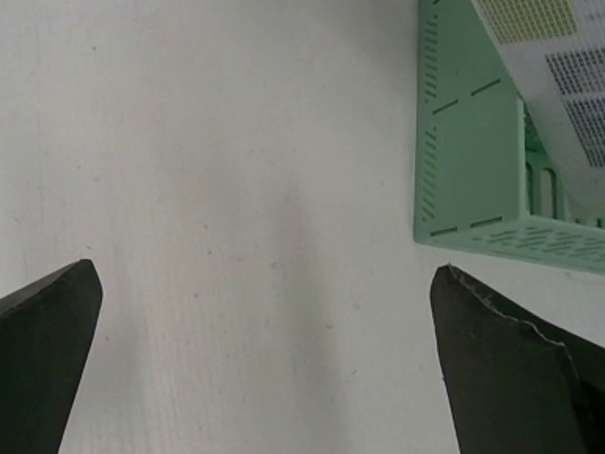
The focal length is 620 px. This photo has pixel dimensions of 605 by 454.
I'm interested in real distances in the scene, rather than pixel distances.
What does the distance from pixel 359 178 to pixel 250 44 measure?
10.3 cm

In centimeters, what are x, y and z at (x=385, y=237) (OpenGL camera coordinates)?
(5.1, -0.7, -38.1)

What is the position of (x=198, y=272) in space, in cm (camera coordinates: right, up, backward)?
(-5.4, -2.4, -32.0)

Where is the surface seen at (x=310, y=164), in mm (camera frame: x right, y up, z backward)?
(4, 37, -365)

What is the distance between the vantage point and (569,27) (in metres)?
0.274

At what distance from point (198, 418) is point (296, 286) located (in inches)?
3.46

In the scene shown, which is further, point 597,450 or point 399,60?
point 399,60

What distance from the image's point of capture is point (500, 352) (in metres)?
0.105

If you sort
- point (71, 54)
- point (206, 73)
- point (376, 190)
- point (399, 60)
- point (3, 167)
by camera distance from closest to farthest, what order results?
point (3, 167), point (71, 54), point (206, 73), point (376, 190), point (399, 60)

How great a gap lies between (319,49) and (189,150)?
0.369ft

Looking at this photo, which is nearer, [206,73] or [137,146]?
[137,146]

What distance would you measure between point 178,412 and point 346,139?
0.612 feet

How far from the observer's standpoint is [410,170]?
39.8cm

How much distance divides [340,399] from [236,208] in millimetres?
122

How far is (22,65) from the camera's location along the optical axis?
297 mm

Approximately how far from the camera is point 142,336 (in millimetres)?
300

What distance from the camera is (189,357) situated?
1.016 feet

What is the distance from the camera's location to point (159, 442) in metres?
0.299

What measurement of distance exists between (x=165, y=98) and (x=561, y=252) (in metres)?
0.262

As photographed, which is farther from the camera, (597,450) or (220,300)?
(220,300)

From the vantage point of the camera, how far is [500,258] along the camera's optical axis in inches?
16.67

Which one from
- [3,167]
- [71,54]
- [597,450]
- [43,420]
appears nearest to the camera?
[597,450]

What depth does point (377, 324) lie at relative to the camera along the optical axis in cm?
36.9
